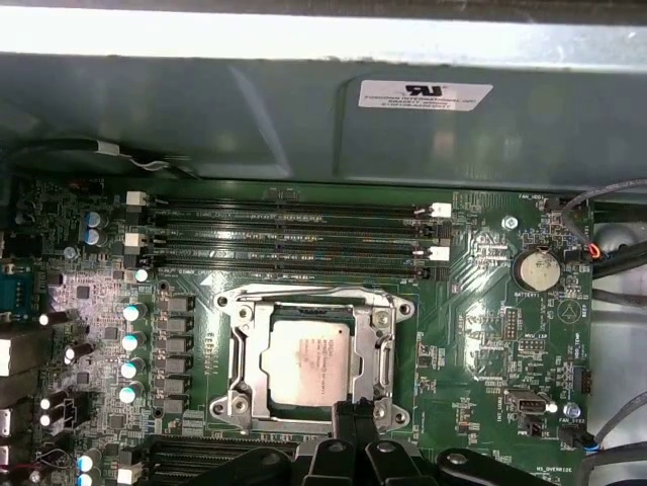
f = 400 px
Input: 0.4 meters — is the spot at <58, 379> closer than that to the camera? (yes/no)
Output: yes
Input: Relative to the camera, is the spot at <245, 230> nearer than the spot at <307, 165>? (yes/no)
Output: no
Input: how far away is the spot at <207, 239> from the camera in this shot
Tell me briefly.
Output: The spot at <207, 239> lies at roughly 0.208 meters from the camera.
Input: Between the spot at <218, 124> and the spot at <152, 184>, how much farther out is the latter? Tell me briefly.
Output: Measured from the camera, the spot at <152, 184> sits behind the spot at <218, 124> by 0.080 meters.
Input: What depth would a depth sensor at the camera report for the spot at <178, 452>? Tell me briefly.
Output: The estimated depth of the spot at <178, 452> from the camera is 0.204 meters.
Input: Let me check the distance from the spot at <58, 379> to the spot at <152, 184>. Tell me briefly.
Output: Measured in 3D, the distance from the spot at <58, 379> to the spot at <152, 184> is 0.114 meters.
